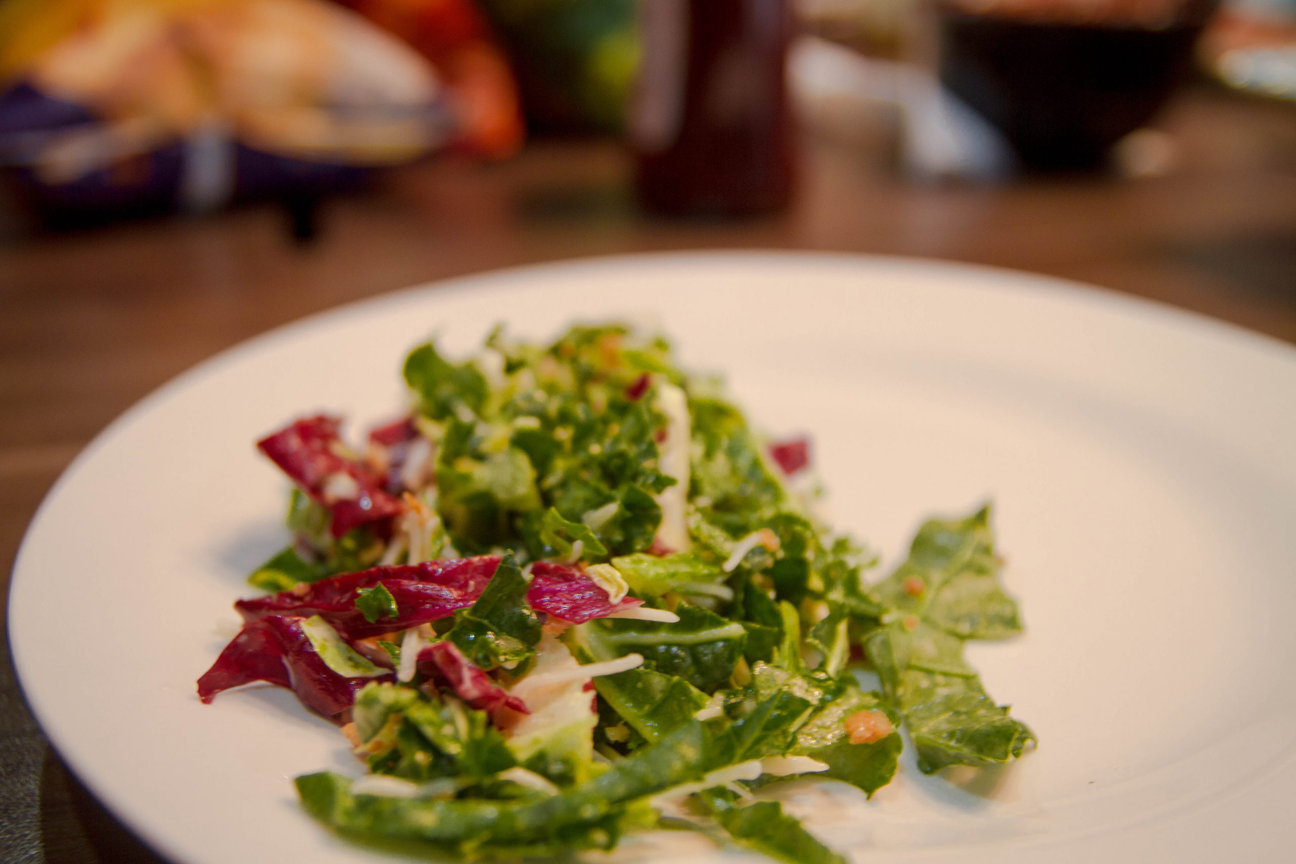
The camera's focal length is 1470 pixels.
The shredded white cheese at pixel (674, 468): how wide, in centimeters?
0.5

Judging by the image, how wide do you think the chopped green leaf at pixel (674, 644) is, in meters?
0.012

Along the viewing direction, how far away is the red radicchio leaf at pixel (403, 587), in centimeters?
23.6

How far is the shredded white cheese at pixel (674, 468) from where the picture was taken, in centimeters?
26.9

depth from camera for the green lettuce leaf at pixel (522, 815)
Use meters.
0.202

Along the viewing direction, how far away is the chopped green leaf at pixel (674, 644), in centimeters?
24.0

